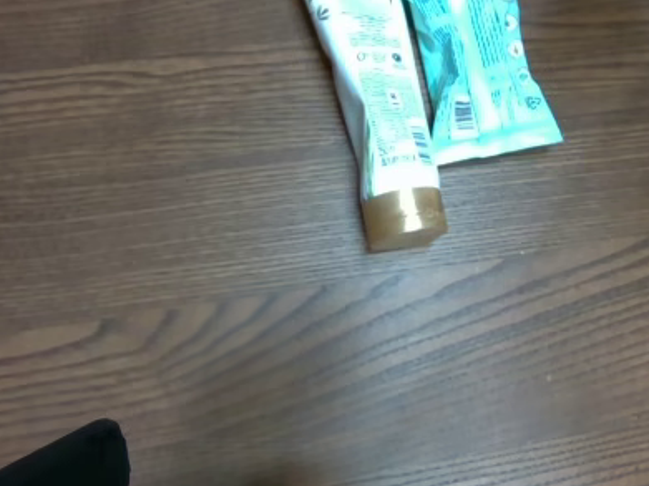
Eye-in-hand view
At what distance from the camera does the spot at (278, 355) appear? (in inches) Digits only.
13.4

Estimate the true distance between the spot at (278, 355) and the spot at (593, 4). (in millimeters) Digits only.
325

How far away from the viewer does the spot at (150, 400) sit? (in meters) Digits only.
0.341

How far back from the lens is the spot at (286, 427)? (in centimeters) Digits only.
33.6

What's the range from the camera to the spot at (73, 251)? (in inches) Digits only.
13.9

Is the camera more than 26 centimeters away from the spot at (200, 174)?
yes

